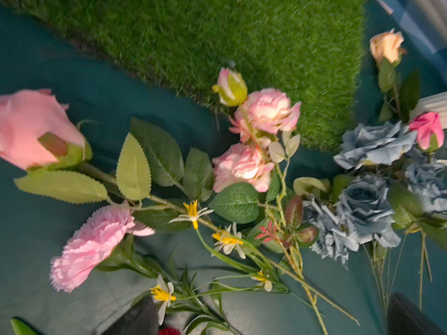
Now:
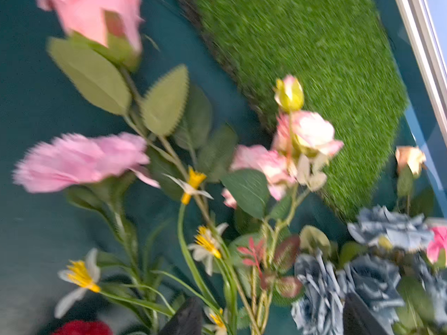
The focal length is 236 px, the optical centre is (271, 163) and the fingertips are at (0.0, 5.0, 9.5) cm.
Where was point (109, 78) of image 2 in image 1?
[79, 182]
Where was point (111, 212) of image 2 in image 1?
[132, 264]
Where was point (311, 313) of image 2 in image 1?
[322, 246]
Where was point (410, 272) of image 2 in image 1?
[400, 176]
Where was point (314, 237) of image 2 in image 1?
[306, 183]
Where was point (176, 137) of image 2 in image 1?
[158, 180]
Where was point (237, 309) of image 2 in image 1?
[276, 264]
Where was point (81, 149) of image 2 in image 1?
[84, 249]
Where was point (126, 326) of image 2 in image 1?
[186, 319]
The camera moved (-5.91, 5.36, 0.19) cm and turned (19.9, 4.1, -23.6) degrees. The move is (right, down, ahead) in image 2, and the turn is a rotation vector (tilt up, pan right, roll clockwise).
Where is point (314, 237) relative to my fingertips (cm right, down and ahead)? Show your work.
Match in image 1: (306, 183)
Lens distortion: small
Corrected for the turn = (306, 183) rotated by (-19.9, -4.1, 23.6) degrees = (262, 279)
Disparity in x = 262 - 314 = -52 px
Pixels from centre = 262 - 271 = -9 px
Depth = (focal length * move right - pixels from centre * move ahead) / disparity = (236 * (-5.91) - (-9) * 0.19) / (-52) = (-1394.76 - (-1.71)) / (-52) = -1393.05 / (-52) = 26.8 cm
Right of the camera ~ 4.8 cm
Down from the camera ~ 7.8 cm
Offset = (right, down, depth) - fingertips = (4.8, 7.8, 26.8) - (0.0, 5.0, 9.5) = (4.8, 2.8, 17.3) cm
Would closing now pinch that exact spot? no
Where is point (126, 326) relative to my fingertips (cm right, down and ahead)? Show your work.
Match in image 1: (186, 319)
Lens distortion: small, but non-square pixels can throw off triangulation
Estimated depth ~ 17.8 cm
Right of the camera ~ -11.0 cm
Down from the camera ~ 11.5 cm
Offset = (right, down, depth) - fingertips = (-11.0, 11.5, 17.8) - (0.0, 5.0, 9.5) = (-11.0, 6.5, 8.3) cm
Would closing now pinch that exact spot? no
